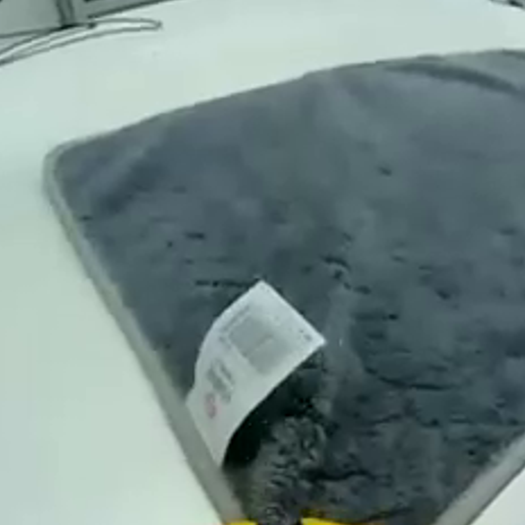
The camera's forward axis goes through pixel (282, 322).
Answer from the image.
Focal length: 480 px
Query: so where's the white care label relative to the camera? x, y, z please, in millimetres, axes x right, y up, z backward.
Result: (-5, -7, -142)
